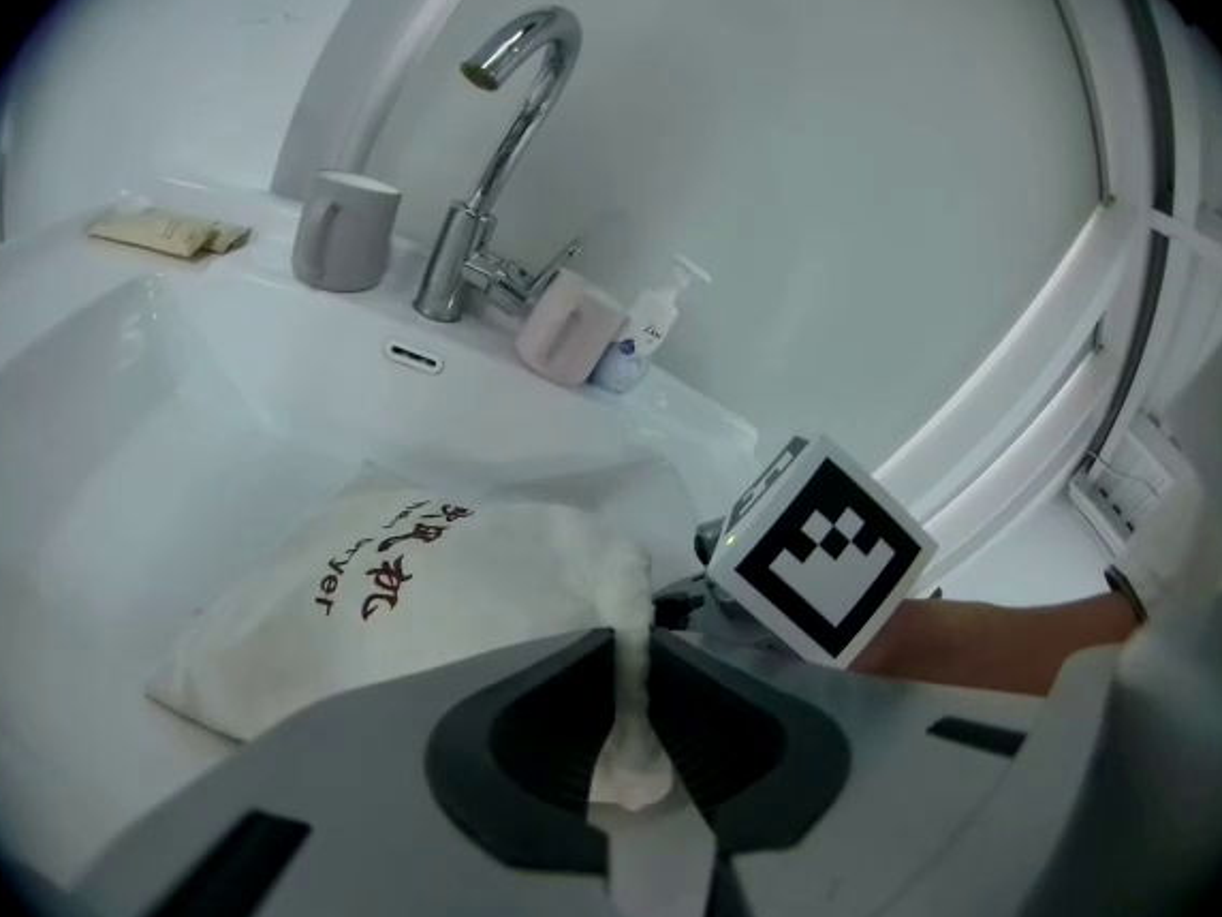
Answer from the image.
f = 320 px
Where in the image do you see the pink cup, and how far from the camera (in cm)?
(x=571, y=330), 27.4 centimetres
